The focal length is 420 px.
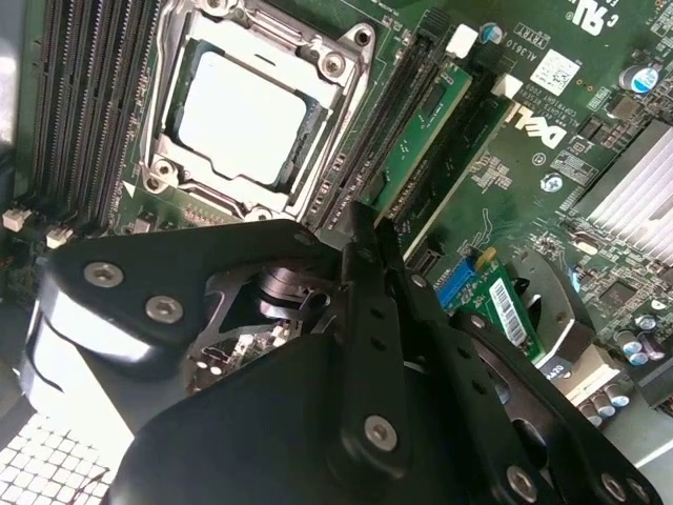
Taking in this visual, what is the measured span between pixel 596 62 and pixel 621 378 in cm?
15.4

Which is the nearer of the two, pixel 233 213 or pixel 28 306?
pixel 233 213

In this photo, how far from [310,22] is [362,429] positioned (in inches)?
5.46

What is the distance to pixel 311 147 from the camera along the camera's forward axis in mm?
168

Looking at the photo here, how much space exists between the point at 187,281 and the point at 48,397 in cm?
3.4

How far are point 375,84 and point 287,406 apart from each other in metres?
0.125

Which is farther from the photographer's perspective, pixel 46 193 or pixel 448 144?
pixel 46 193

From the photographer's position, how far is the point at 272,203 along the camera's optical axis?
179 mm

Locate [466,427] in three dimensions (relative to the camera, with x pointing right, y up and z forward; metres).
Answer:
(0.024, -0.032, 0.074)

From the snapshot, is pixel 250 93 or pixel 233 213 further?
pixel 233 213

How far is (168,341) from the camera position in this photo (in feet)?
0.226

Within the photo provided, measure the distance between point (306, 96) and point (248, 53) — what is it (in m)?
0.026

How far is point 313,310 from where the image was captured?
117mm

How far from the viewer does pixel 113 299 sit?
7.0 centimetres

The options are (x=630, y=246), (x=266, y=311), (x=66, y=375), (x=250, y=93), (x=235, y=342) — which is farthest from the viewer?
(x=235, y=342)

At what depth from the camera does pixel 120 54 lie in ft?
0.524

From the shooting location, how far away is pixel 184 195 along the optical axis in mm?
189

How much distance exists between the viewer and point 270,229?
11.4cm

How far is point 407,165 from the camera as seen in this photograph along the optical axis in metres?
0.152

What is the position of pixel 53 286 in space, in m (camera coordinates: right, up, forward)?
(-0.047, -0.006, 0.068)

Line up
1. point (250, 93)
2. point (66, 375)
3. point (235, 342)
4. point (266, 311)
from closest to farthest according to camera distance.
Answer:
point (66, 375) < point (266, 311) < point (250, 93) < point (235, 342)

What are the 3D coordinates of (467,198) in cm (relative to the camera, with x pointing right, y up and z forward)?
(5.6, 2.1, 17.6)

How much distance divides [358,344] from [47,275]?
0.185 ft
